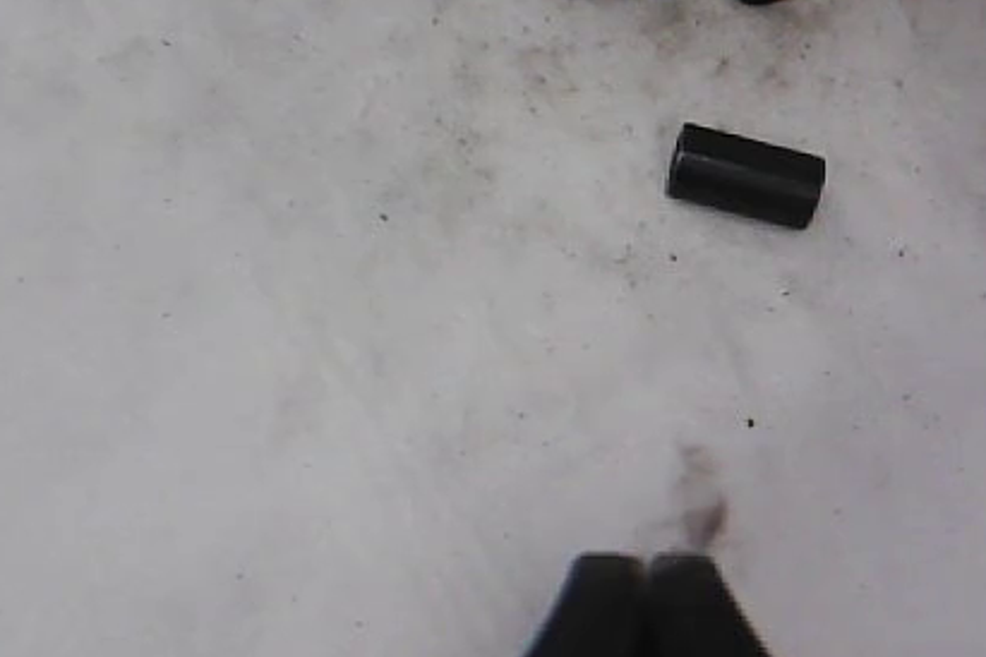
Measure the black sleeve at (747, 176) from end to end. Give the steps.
Actual size ~ 3.4 cm
Edges: (674, 157), (820, 196)
Size in pixels = sqrt((820 - 674)**2 + (196 - 157)**2) = 151 px
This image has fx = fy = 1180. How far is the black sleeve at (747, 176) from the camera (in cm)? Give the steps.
Distance = focal length * actual size / size in pixels = 1180 * 3.4 / 151 = 26.6 cm
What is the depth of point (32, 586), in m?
0.234
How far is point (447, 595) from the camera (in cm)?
24.3
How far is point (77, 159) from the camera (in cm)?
26.3
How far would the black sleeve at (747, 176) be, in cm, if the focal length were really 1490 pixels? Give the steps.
Distance = focal length * actual size / size in pixels = 1490 * 3.4 / 151 = 33.5 cm
